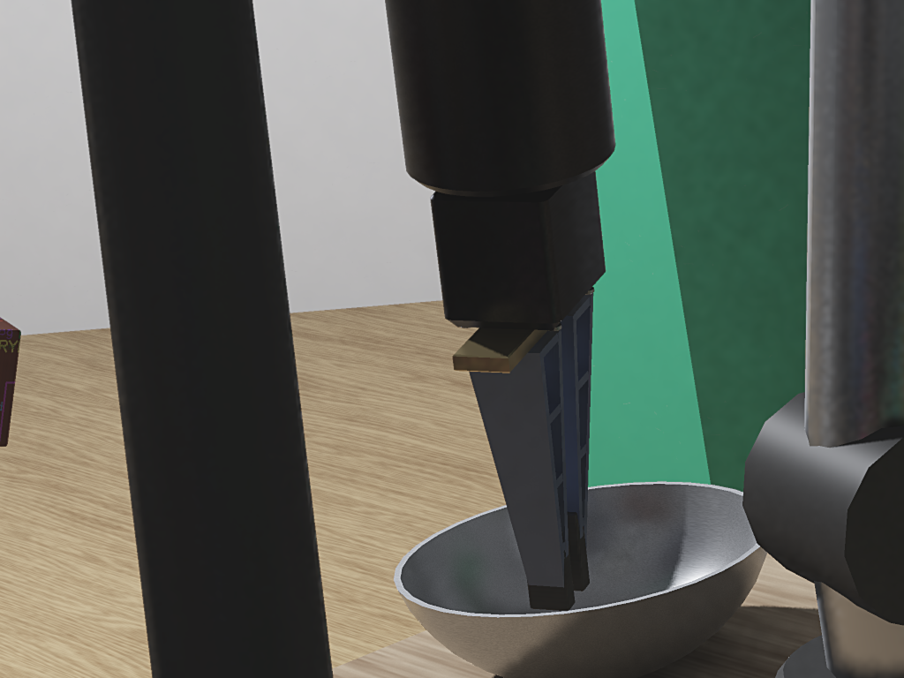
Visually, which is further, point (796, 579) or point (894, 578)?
point (796, 579)

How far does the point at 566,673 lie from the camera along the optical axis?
148.8cm

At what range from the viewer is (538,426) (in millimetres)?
1183

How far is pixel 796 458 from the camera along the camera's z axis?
1.366 m

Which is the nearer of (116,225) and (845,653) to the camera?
(116,225)

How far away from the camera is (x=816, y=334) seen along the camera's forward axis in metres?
1.350

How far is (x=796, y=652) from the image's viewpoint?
141.6 cm

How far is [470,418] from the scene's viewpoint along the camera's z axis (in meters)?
4.259

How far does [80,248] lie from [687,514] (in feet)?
11.426

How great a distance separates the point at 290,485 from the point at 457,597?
2.465 feet

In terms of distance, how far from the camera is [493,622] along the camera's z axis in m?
1.471

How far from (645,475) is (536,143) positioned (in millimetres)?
2086

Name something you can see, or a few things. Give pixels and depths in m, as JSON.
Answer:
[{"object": "bowl", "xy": [622, 566], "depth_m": 1.607}]

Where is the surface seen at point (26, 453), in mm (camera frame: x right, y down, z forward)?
(-549, 148, 4451)

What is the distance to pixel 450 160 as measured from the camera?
3.746ft

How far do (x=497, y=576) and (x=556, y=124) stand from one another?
0.499 m

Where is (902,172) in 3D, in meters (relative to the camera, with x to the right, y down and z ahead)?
(0.172, -0.064, 1.318)
